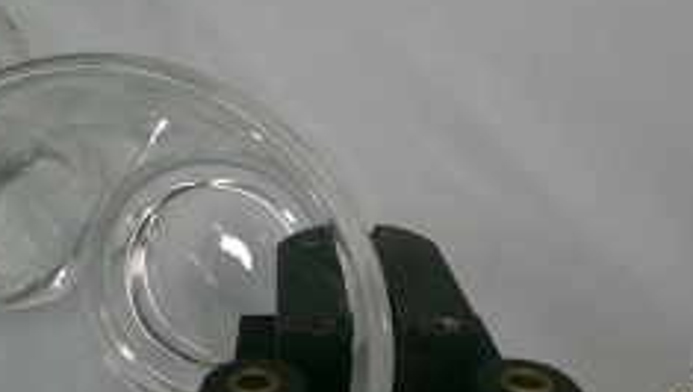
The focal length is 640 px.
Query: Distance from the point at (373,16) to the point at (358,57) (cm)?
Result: 1.7
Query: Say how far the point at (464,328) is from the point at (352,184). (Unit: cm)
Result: 11.3
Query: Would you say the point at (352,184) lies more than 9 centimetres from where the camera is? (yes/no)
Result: yes
